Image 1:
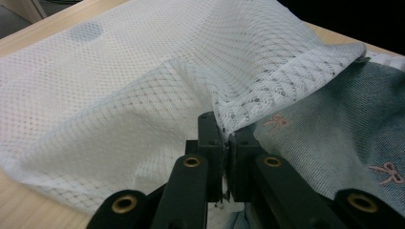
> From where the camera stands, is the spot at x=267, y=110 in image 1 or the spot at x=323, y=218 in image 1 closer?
the spot at x=323, y=218 in image 1
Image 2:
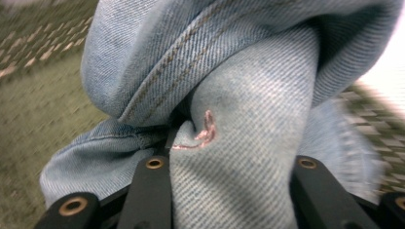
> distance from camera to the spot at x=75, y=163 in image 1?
17.2cm
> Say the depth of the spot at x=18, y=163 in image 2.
20.5cm
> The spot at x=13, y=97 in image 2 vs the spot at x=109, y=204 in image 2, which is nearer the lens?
the spot at x=109, y=204 in image 2
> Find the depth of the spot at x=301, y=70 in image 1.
11.4cm
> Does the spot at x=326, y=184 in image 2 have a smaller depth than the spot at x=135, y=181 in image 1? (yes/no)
yes
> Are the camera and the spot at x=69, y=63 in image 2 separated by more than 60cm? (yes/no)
no
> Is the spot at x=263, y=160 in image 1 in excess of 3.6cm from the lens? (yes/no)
yes
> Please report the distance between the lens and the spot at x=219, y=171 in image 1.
7.8cm
